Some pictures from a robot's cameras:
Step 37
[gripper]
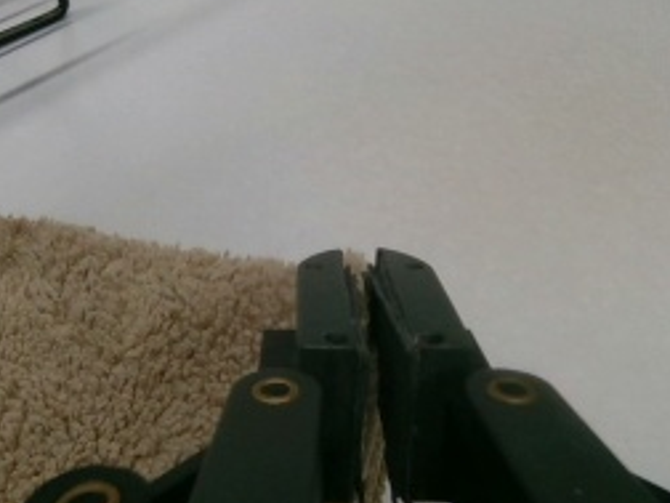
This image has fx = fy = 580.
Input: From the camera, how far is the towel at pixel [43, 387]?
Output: Approximately 4.2 inches.
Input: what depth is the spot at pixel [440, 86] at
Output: Approximately 9.0 inches.
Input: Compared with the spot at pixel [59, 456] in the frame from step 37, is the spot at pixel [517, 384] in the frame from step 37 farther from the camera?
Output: No.
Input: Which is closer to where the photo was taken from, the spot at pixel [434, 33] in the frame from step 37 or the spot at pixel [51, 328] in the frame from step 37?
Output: The spot at pixel [51, 328] in the frame from step 37.
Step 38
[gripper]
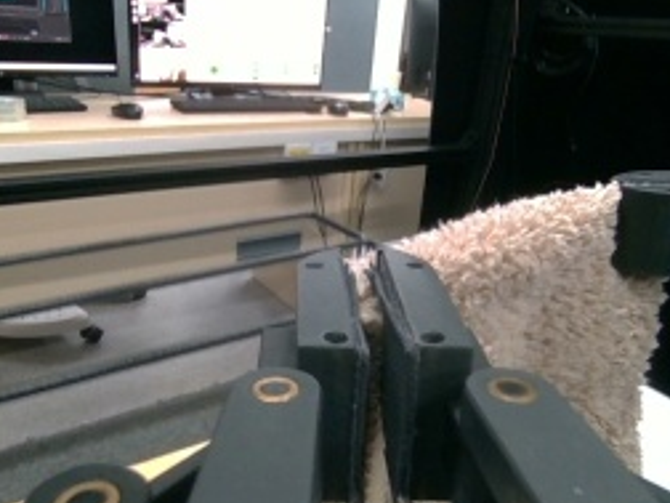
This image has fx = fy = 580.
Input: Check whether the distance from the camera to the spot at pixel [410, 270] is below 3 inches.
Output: No.
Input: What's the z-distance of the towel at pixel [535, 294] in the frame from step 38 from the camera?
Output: Approximately 6.4 inches.
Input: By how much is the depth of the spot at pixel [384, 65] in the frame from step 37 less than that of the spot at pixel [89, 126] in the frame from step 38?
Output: 41.2 inches.
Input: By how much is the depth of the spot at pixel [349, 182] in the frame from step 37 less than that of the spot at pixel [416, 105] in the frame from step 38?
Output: 71.6 inches.
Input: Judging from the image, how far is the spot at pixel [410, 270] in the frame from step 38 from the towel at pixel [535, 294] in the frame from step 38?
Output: Approximately 3.0 inches.
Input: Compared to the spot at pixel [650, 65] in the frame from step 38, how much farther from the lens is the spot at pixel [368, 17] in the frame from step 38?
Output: Approximately 95.9 inches.
